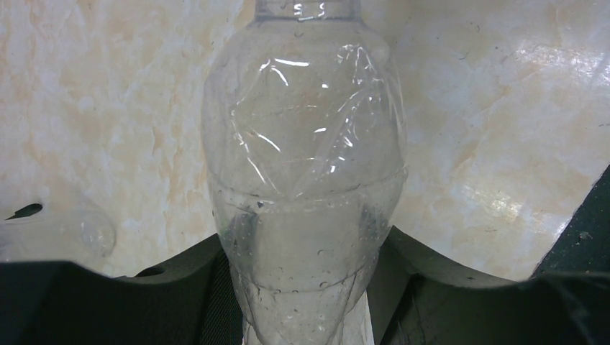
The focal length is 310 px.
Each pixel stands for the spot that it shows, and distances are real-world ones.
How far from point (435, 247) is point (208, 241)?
157 mm

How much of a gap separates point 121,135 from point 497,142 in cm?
32.4

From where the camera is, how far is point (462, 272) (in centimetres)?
7.7

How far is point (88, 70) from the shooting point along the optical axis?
317mm

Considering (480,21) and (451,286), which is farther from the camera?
(480,21)

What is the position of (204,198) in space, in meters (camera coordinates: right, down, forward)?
(-0.092, 0.022, 0.272)

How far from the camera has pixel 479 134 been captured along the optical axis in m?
0.188

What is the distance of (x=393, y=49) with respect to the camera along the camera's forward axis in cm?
20.2

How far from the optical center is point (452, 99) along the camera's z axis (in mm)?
191

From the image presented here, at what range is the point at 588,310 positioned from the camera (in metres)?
0.035

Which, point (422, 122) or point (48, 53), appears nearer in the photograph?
point (422, 122)

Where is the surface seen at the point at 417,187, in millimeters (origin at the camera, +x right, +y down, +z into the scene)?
(71, 10, 204)

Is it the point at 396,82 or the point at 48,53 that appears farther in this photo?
the point at 48,53

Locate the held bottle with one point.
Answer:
(305, 165)

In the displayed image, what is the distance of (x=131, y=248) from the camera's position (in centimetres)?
31.3

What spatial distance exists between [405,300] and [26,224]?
0.484 meters

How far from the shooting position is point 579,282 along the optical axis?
0.121 ft

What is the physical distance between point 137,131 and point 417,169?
0.257 metres
